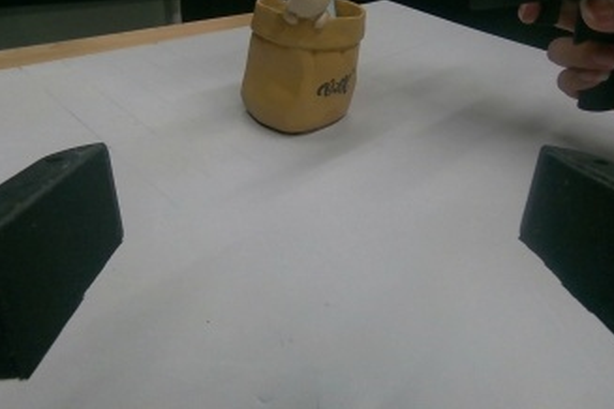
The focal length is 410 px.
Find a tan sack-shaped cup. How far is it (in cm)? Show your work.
Pixel: (299, 81)
Opposite edges: (291, 131), (308, 20)
Size in the image = sqrt((308 - 291)**2 + (131 - 20)**2) = 112 px
True size ~ 7.2 cm
Depth = focal length * true size / size in the image = 410 * 7.2 / 112 = 26.4 cm
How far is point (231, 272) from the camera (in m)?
0.183
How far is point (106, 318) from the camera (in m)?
0.158
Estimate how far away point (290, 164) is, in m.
0.257
